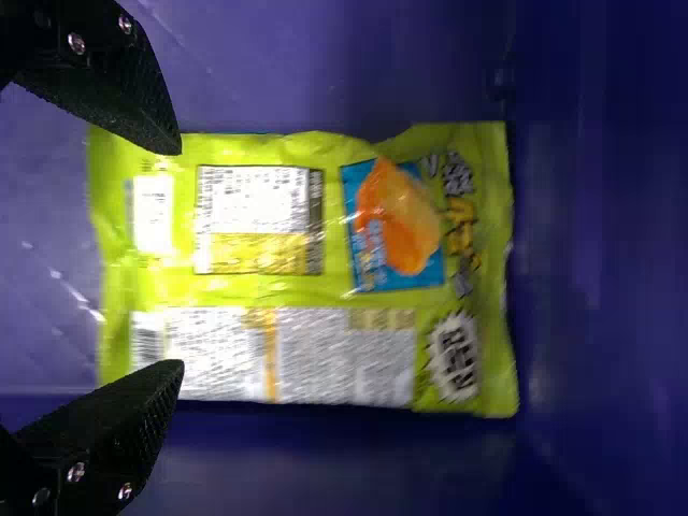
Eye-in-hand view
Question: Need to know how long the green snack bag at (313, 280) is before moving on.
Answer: 0.233m

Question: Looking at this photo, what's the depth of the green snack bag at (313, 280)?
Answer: 0.220m

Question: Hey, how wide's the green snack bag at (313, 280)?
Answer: 0.146m

